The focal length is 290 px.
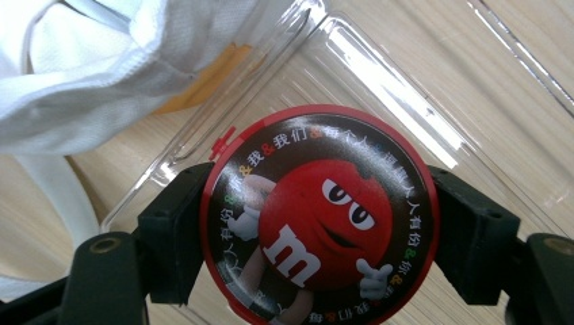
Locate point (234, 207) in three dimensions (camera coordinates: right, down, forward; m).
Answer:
(-0.012, 0.011, 0.069)

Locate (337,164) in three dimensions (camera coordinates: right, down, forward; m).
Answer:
(0.012, 0.000, 0.067)

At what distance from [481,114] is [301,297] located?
7.11 inches

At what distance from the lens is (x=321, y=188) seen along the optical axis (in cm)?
6.8

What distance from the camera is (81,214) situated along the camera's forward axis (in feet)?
0.557

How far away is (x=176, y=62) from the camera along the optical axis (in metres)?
0.071

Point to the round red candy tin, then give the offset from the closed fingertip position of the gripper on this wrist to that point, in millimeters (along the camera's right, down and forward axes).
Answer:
(318, 217), offset (-1, 4, -44)

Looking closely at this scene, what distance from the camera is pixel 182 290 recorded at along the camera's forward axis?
6.7 cm

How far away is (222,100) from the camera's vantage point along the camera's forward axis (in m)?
0.175

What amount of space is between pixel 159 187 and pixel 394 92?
0.156 meters

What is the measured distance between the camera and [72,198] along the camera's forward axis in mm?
169

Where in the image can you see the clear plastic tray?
(433, 81)

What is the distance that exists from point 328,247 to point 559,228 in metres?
0.223

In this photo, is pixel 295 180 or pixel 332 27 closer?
pixel 295 180

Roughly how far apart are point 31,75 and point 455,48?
0.238 metres

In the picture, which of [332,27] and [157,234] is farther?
[332,27]

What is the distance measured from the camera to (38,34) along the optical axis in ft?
0.495

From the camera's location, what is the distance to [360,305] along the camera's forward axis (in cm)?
7.0
